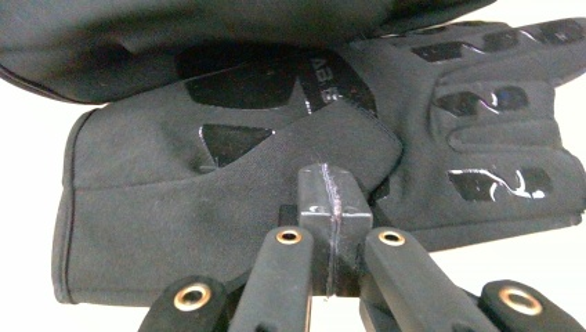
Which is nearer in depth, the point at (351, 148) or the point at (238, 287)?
Should be the point at (238, 287).
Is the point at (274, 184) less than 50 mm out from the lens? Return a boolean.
false
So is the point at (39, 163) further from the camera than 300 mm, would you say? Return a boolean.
false
